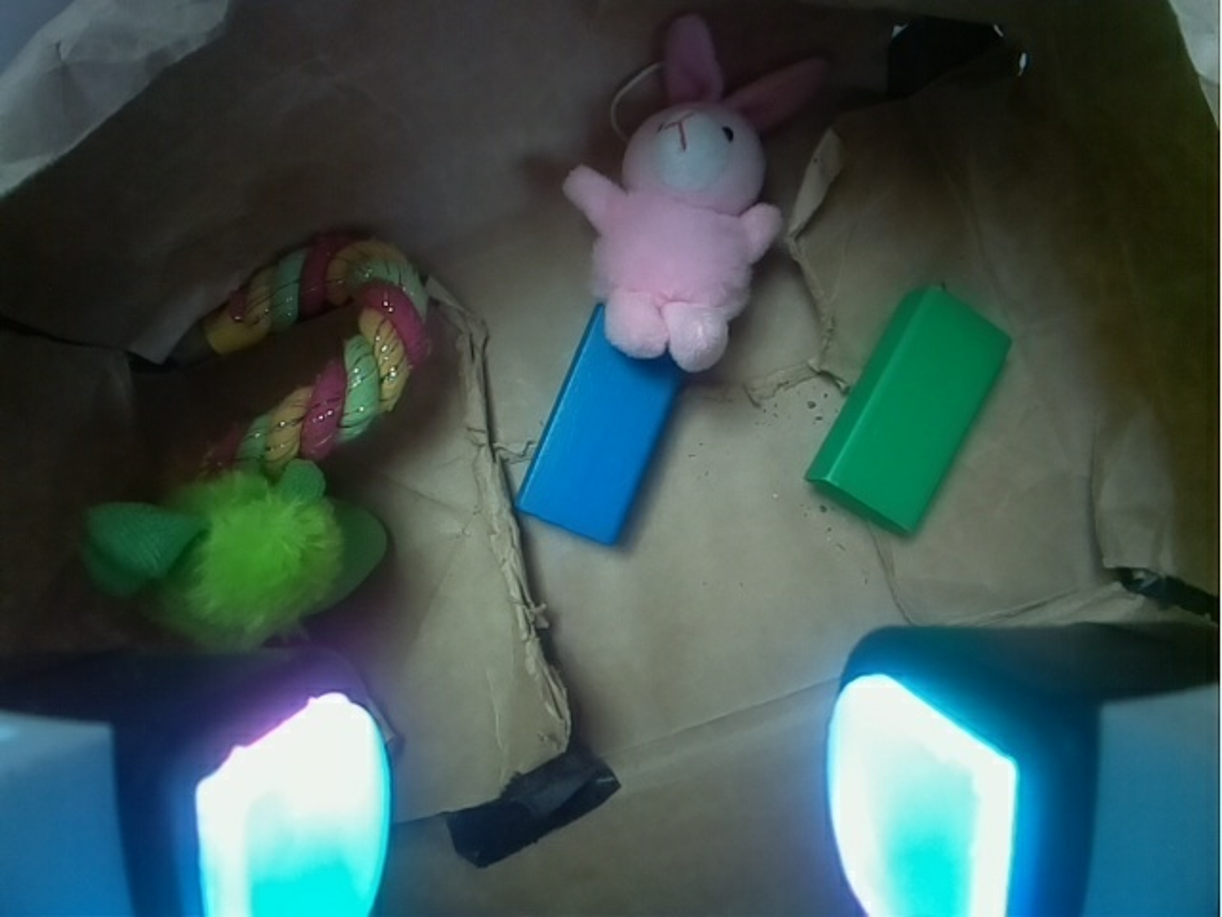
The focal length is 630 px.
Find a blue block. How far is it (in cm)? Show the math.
Pixel: (604, 428)
Opposite edges: (554, 405), (654, 447)
Apparent size = √((654 − 554)² + (447 − 405)²) = 108 px
Actual size ≈ 3.0 cm
Distance from the camera = focal length × actual size ÷ apparent size = 630 × 3.0 ÷ 108 = 17.5 cm
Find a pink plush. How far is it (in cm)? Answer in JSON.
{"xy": [684, 230], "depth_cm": 15.8}
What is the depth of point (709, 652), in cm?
18.3
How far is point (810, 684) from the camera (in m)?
0.179
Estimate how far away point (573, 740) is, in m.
0.184
